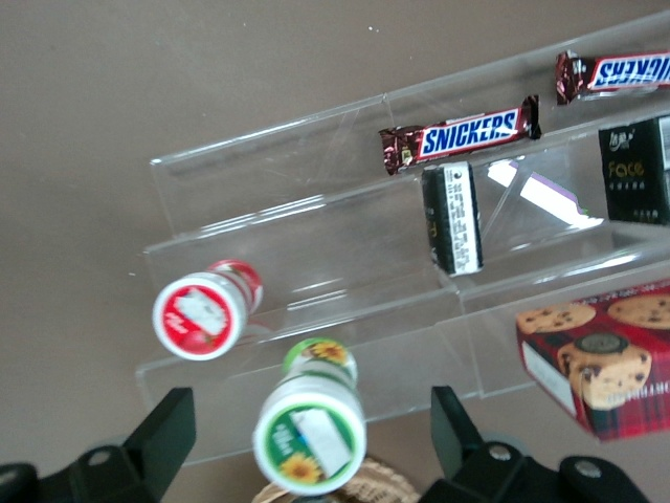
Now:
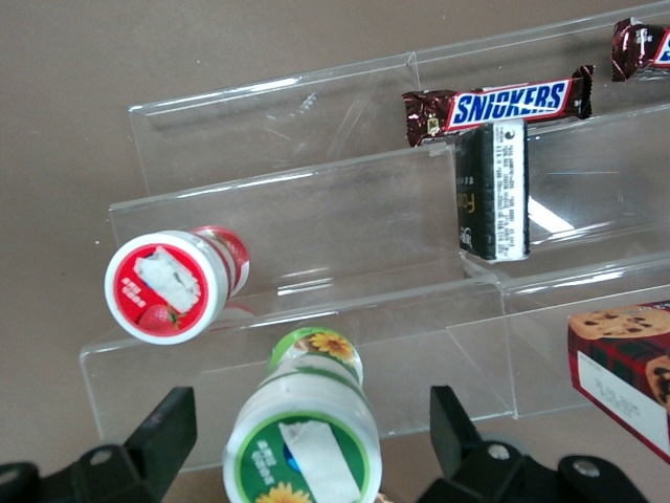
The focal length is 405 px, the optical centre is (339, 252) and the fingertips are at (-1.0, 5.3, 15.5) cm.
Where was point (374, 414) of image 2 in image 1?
[363, 402]
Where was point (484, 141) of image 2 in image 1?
[438, 182]
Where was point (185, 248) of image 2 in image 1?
[212, 287]
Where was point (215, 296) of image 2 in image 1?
[238, 321]
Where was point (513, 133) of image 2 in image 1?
[460, 174]
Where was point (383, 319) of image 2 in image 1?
[370, 326]
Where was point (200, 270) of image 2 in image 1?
[225, 303]
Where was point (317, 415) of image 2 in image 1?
[317, 404]
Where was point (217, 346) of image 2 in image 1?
[242, 357]
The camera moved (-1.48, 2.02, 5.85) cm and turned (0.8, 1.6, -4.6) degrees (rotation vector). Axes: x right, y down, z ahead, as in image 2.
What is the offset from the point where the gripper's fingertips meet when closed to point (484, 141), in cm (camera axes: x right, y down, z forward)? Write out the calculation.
In image 1: (438, 182)
Lens distortion: small
With the camera's turn undone = (438, 182) rotated by (-0.8, -1.6, 4.6) degrees = (431, 196)
Parallax in y = 196 - 141 = 55 px
Pixels from centre = 196 - 252 = -56 px
Depth = (focal length × move down - pixels from centre × move ahead) / parallax = (405 × 2.02 - (-56) × 5.85) / 55 = (818.1 - (-327.6)) / 55 = 1145.7 / 55 = 20.8 cm
Right of the camera = (x - centre x) × depth / focal length = (484 - 339) × 20.8 / 405 = 7.4 cm
Down from the camera = (y - centre y) × depth / focal length = (141 - 252) × 20.8 / 405 = -5.7 cm
Offset = (right, down, depth) - fingertips = (7.4, -5.7, 20.8) - (-1.0, 5.3, 15.5) = (8.4, -11.0, 5.3) cm
Is that point where the fingertips would close? no
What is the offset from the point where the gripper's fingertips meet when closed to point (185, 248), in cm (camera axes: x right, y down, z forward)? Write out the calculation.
In image 1: (212, 287)
Lens distortion: small
With the camera's turn undone = (212, 287) rotated by (-0.8, -1.6, 4.6) degrees = (197, 282)
Parallax in y = 282 - 248 = 34 px
Pixels from centre = 282 - 252 = 30 px
Depth = (focal length × move down - pixels from centre × move ahead) / parallax = (405 × 2.02 - 30 × 5.85) / 34 = (818.1 - 175.5) / 34 = 642.6 / 34 = 18.9 cm
Right of the camera = (x - centre x) × depth / focal length = (185 - 339) × 18.9 / 405 = -7.2 cm
Down from the camera = (y - centre y) × depth / focal length = (248 - 252) × 18.9 / 405 = -0.2 cm
Offset = (right, down, depth) - fingertips = (-7.2, -0.2, 18.9) - (-1.0, 5.3, 15.5) = (-6.2, -5.5, 3.4) cm
Is that point where the fingertips would close? no
